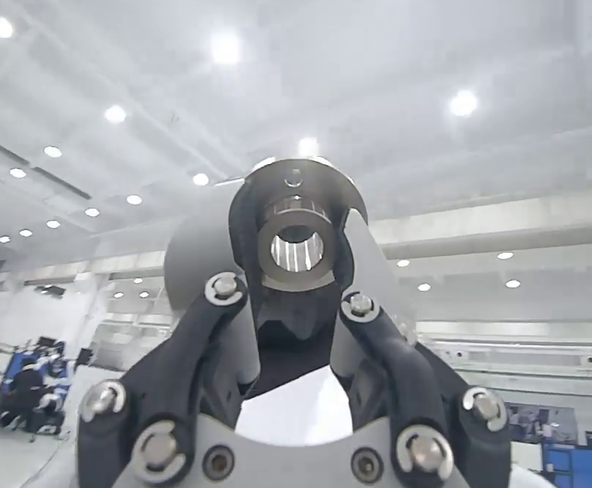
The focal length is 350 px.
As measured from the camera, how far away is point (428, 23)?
372.4 centimetres

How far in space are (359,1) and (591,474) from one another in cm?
763.2

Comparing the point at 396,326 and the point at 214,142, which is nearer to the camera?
the point at 396,326

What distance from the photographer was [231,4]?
382.6 centimetres

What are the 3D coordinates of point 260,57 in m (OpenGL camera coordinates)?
(-0.457, 2.401, -4.327)

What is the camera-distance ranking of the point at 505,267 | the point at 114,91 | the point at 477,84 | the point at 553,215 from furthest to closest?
1. the point at 505,267
2. the point at 553,215
3. the point at 114,91
4. the point at 477,84

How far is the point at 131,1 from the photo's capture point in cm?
387.9

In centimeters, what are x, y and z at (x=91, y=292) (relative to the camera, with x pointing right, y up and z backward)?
(-434.9, -104.0, -736.0)

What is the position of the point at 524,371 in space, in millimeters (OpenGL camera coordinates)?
(4671, -2612, -7160)

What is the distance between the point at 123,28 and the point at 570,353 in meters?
9.367

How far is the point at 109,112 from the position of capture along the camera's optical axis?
17.278 feet

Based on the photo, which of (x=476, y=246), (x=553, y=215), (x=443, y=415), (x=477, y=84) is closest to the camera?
(x=443, y=415)

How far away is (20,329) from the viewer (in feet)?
21.628

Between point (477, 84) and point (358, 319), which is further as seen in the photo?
point (477, 84)

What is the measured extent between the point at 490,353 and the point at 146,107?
320.48 inches

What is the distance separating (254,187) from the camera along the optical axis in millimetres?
129

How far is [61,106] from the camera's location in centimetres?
523.1

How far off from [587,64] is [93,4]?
19.534ft

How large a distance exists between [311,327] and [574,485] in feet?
24.735

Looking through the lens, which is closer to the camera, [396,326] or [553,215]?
[396,326]

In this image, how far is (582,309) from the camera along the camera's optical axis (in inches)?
259.96

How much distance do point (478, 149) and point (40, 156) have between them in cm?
751.6

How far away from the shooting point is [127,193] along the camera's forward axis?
22.621 feet
